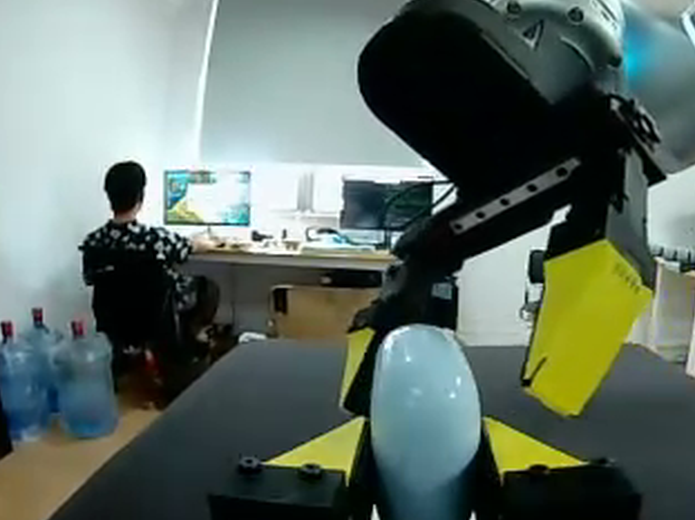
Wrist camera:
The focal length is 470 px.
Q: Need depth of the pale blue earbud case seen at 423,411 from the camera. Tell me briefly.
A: Estimated at 0.10 meters.
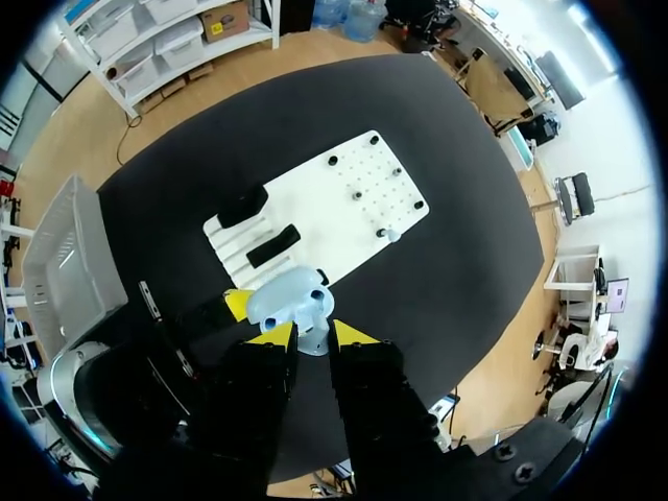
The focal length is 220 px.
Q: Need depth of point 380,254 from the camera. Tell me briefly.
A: Estimated at 0.30 meters.
